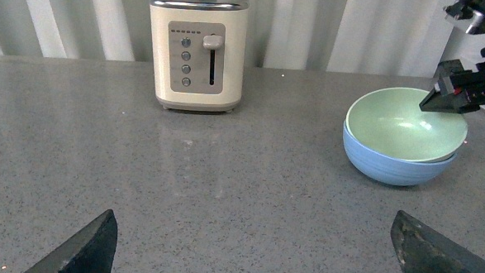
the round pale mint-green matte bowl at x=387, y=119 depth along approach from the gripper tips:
14in
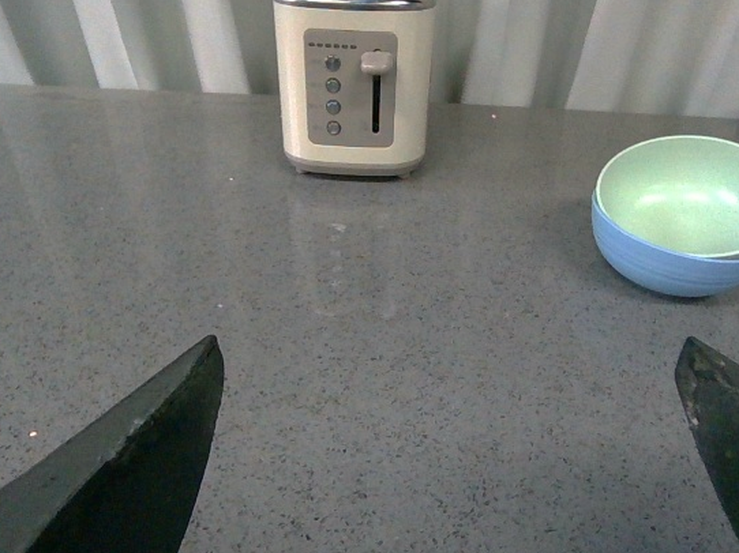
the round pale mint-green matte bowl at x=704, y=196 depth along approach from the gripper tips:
13in
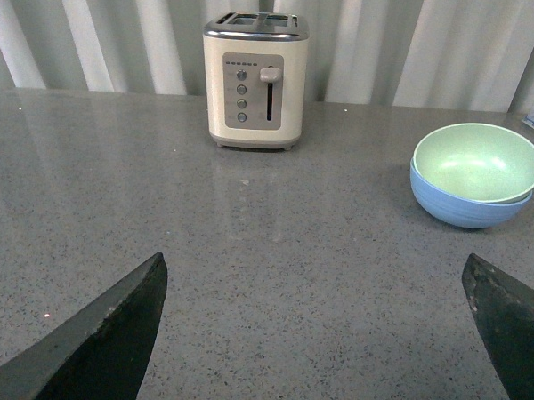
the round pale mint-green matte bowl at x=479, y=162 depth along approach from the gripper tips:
13in
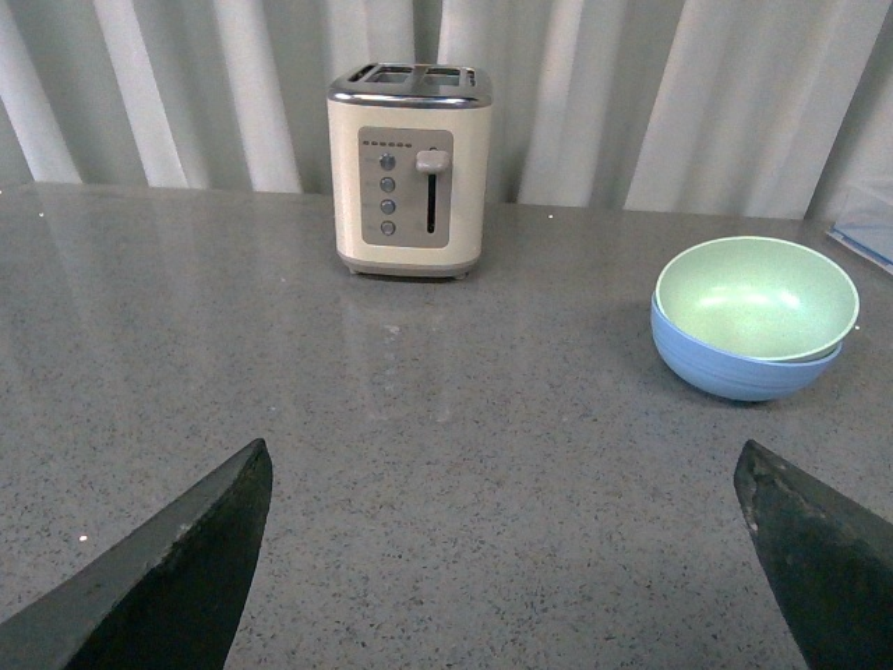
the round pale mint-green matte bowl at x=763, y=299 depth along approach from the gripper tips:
13in
